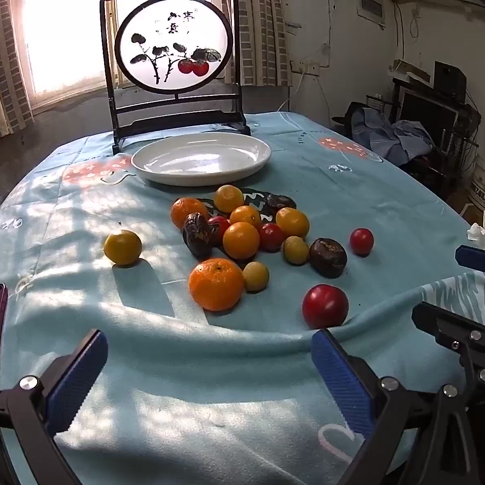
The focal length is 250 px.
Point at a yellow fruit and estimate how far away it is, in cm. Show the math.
Position in the image: (123, 248)
Edge pixels: (112, 261), (134, 233)
Apparent size = √((134 − 112)² + (261 − 233)²) = 36 px
True size ≈ 3.8 cm
Distance from the camera = focal length × true size ÷ apparent size = 250 × 3.8 ÷ 36 = 26.4 cm
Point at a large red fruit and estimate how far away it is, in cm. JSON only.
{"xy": [325, 308], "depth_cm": 17.4}
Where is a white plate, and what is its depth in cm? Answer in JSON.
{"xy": [198, 159], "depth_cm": 46.3}
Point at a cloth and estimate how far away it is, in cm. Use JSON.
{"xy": [209, 421], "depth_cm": 13.3}
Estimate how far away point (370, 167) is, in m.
0.431
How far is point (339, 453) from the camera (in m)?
0.103
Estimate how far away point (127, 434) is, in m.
0.122
